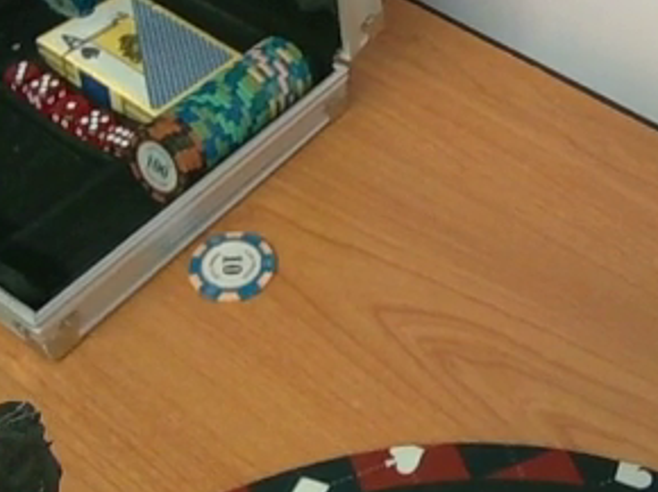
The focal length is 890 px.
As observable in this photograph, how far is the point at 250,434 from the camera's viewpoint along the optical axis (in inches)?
15.33

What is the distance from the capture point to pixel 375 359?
0.41m

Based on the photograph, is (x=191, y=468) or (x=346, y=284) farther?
(x=346, y=284)

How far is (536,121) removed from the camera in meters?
0.50

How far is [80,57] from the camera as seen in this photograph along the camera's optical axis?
494 millimetres

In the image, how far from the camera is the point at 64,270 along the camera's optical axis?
428 mm

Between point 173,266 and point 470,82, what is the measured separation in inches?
8.07

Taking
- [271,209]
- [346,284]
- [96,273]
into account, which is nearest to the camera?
[96,273]

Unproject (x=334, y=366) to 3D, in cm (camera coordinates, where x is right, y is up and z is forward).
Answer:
(0.4, -5.3, 40.8)

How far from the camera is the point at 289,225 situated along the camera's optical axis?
1.501 ft

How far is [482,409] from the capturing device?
1.283 feet

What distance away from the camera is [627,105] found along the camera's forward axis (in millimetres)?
526

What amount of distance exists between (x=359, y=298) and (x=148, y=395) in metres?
0.10

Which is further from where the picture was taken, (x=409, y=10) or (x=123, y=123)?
(x=409, y=10)

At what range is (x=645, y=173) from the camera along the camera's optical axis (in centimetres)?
47.3

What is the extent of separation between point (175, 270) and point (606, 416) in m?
0.21

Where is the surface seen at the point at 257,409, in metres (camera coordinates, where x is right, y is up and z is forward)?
(-0.029, -0.069, 0.396)

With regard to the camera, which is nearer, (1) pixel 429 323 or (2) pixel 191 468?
(2) pixel 191 468

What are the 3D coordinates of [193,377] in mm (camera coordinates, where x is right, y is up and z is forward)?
(-57, -56, 407)

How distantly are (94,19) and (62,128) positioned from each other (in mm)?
72

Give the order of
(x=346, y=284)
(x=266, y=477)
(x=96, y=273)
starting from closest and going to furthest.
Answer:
1. (x=266, y=477)
2. (x=96, y=273)
3. (x=346, y=284)

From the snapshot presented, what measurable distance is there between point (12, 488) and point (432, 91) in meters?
0.45

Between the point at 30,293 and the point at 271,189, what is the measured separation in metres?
0.13
